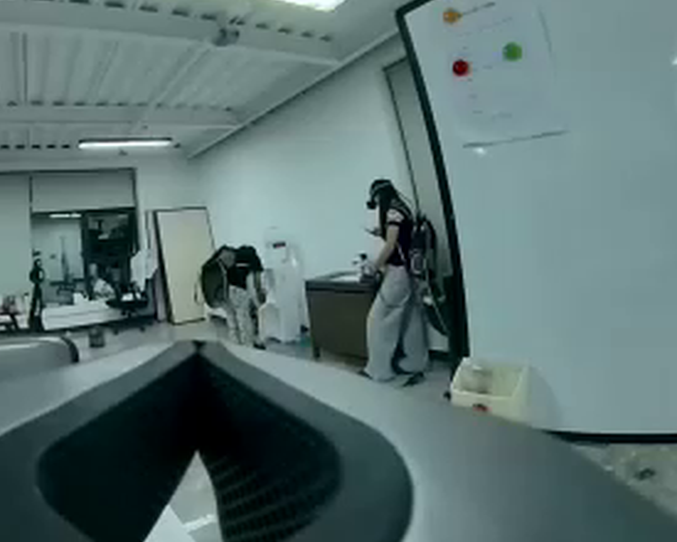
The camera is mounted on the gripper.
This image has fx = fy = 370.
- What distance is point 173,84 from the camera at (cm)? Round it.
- Roughly 309 cm from the viewpoint.
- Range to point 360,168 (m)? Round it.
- 3.60 m from the camera.
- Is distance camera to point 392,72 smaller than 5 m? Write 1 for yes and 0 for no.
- 1
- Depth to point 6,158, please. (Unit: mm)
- Point 6,158 sits about 3140 mm away.
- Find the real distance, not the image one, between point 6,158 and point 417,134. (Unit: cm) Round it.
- roughly 468 cm
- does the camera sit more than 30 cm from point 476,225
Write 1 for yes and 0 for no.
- 1
